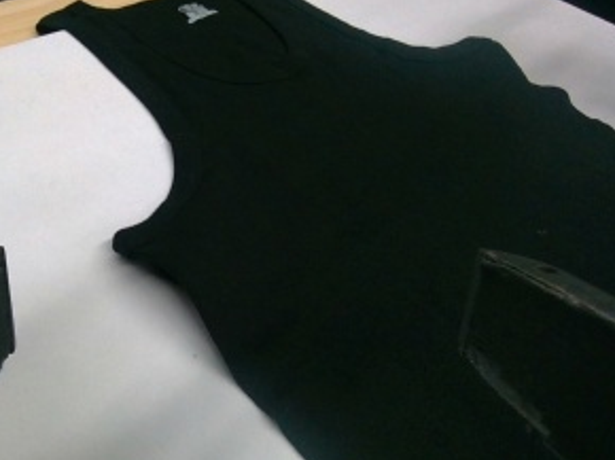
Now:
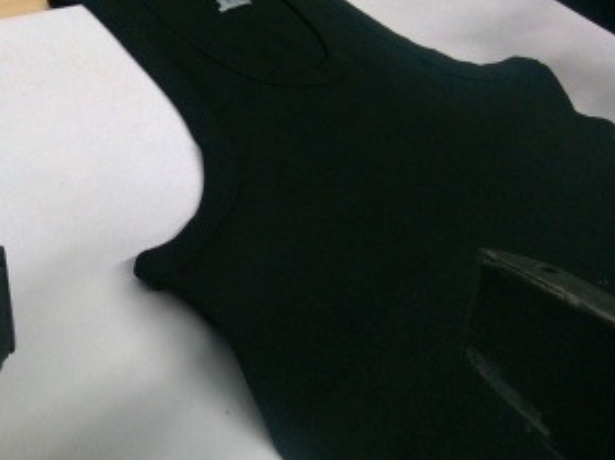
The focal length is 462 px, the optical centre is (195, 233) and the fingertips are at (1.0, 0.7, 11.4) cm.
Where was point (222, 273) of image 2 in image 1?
[189, 244]
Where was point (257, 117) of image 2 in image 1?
[221, 113]
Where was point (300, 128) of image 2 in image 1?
[260, 119]
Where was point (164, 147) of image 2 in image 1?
[139, 144]
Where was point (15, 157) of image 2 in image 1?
[11, 164]
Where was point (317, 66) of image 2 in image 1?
[277, 63]
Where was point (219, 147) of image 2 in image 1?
[187, 141]
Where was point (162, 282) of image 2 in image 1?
[135, 254]
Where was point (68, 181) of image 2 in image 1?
[57, 180]
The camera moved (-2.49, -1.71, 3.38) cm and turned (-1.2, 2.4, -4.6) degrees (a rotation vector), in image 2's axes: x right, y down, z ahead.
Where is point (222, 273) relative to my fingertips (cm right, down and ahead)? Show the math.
Same point in image 1: (189, 244)
Lens distortion: small
With the camera's turn undone = (189, 244) rotated by (1.2, -2.4, 4.6) degrees = (169, 233)
Parallax in x = 169 - 222 = -53 px
Pixels from centre = 169 - 195 = -26 px
Depth = (focal length · move right - pixels from centre · move ahead) / parallax = (462 · (-2.49) - (-26) · 3.38) / (-53) = (-1150.38 - (-87.88)) / (-53) = -1062.5 / (-53) = 20.0 cm
Right of the camera = (x - centre x) · depth / focal length = (222 - 195) · 20.0 / 462 = 1.2 cm
Down from the camera = (y - centre y) · depth / focal length = (273 - 233) · 20.0 / 462 = 1.7 cm
From the fingertips = (right, down, depth) - fingertips = (1.2, 1.7, 20.0) - (1.0, 0.7, 11.4) = (0.2, 1.0, 8.6) cm
Between the fingers? no
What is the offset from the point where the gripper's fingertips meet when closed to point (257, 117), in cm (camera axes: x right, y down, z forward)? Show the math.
Same point in image 1: (221, 113)
Lens distortion: small
With the camera's turn undone = (221, 113) rotated by (1.2, -2.4, 4.6) degrees = (212, 105)
Parallax in x = 212 - 257 = -45 px
Pixels from centre = 212 - 195 = 17 px
Depth = (focal length · move right - pixels from centre · move ahead) / parallax = (462 · (-2.49) - 17 · 3.38) / (-45) = (-1150.38 - 57.46) / (-45) = -1207.84 / (-45) = 26.8 cm
Right of the camera = (x - centre x) · depth / focal length = (257 - 195) · 26.8 / 462 = 3.6 cm
Down from the camera = (y - centre y) · depth / focal length = (117 - 233) · 26.8 / 462 = -6.7 cm
From the fingertips = (right, down, depth) - fingertips = (3.6, -6.7, 26.8) - (1.0, 0.7, 11.4) = (2.6, -7.4, 15.4) cm
Between the fingers? no
